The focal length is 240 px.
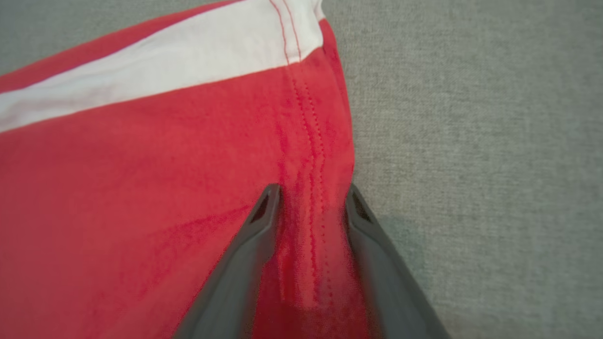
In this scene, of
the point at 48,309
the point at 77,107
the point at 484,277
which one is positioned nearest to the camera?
the point at 484,277

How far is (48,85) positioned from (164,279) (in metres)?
0.134

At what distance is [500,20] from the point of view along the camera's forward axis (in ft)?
0.345

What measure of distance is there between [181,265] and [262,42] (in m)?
0.113

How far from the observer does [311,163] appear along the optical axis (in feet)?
0.328

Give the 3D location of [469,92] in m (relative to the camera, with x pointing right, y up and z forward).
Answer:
(0.069, 0.032, 0.097)

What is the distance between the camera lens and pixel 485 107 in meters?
0.095

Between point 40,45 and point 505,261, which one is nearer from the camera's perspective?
point 505,261

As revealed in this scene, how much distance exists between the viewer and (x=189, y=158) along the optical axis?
11.2 cm

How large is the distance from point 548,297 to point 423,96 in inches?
3.33

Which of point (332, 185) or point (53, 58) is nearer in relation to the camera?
point (332, 185)

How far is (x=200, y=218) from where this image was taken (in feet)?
0.342

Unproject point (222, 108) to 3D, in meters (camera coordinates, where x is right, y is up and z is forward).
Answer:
(-0.039, 0.030, 0.117)

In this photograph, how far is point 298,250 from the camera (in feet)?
0.301

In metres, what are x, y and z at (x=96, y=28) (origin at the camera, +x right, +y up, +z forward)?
(-0.125, 0.085, 0.138)

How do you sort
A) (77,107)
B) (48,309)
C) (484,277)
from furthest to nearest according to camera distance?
1. (77,107)
2. (48,309)
3. (484,277)

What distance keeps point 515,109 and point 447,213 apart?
0.173ft

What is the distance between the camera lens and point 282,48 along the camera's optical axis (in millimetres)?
118

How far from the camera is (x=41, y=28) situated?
148 millimetres

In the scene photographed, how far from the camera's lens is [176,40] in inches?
5.06

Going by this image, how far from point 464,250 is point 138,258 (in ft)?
0.435

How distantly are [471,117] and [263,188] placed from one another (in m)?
0.090

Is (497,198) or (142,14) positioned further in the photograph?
(142,14)
